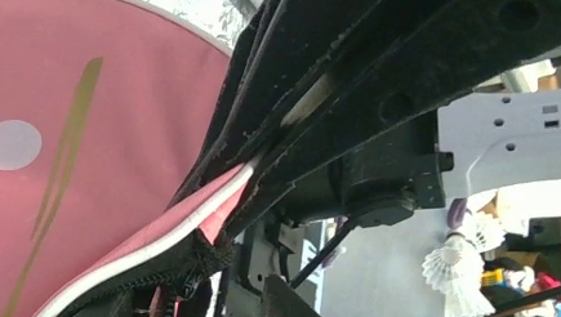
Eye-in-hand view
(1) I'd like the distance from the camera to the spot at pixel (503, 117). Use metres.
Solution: Approx. 0.386 m.
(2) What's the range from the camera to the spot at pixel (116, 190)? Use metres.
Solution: Approx. 0.180 m.
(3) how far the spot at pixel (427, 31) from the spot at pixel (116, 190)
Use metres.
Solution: Approx. 0.108 m.
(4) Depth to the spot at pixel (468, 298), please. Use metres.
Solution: Approx. 0.795 m.
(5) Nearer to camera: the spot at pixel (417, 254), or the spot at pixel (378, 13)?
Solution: The spot at pixel (378, 13).
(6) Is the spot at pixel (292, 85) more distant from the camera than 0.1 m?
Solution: Yes.
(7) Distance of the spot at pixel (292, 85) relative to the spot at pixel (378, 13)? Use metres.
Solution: Approx. 0.027 m.
